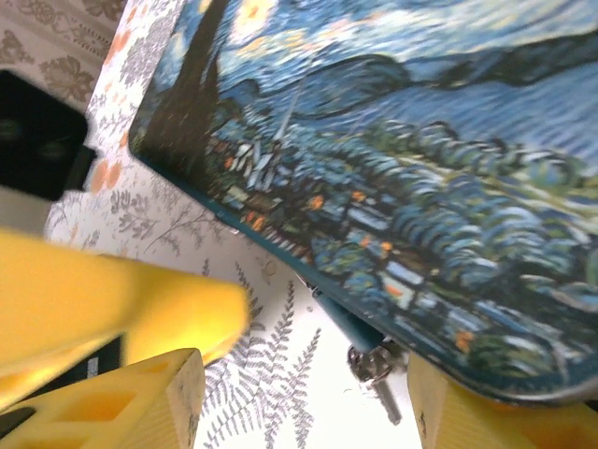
camera-to-point at <359, 423> distance (cm):
13.4
the point at <25, 163> depth (cm):
14.1
the point at <321, 340> → the point at <114, 103> length (cm):
40.2
depth to the point at <414, 50> (cm):
7.1
